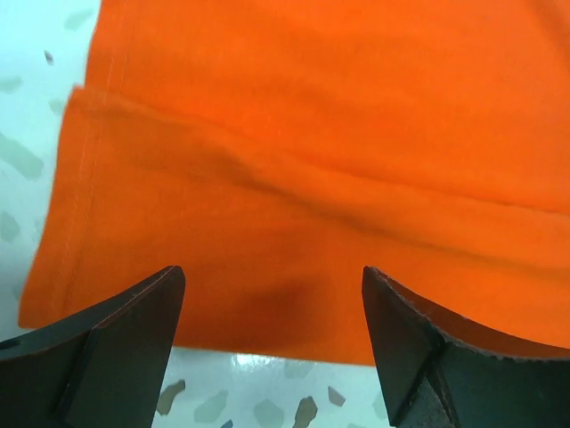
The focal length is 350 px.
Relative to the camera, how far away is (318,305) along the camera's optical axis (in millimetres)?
195

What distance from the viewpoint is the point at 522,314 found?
22.2 cm

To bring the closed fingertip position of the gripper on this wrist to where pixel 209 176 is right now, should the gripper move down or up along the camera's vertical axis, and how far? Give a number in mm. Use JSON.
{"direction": "up", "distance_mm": 46}

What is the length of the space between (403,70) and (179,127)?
14.1 cm

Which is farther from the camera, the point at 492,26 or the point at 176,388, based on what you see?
the point at 492,26

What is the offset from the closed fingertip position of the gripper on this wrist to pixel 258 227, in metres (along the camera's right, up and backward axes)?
(-0.009, 0.018, -0.042)

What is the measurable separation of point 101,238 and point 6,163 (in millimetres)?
57

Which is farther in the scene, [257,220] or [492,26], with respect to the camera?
[492,26]

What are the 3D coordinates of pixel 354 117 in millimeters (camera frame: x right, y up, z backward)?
(38, 59, -206)

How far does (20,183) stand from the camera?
0.549ft

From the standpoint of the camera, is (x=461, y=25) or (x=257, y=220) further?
(x=461, y=25)

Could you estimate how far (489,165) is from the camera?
224 mm

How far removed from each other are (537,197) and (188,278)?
0.229 m

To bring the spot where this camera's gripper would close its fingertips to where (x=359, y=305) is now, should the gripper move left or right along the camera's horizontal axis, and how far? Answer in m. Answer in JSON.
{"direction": "right", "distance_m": 0.048}

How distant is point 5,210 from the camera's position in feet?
0.542

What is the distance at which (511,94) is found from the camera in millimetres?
231

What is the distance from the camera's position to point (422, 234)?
0.688 ft

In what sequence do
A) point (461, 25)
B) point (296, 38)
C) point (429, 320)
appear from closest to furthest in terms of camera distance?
point (429, 320) < point (296, 38) < point (461, 25)

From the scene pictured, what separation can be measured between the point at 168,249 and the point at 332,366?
0.111m

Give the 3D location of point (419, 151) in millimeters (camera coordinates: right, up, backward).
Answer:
(80, 41, -214)

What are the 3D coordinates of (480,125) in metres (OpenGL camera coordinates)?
(0.124, 0.060, -0.225)

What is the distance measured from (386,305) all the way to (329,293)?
8.6cm

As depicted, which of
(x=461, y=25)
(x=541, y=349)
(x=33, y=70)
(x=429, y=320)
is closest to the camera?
(x=541, y=349)

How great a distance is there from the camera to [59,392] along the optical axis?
0.067m

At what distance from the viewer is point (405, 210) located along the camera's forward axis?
209 millimetres

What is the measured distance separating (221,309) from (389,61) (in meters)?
0.178

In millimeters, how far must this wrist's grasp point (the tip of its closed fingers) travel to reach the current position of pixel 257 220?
48
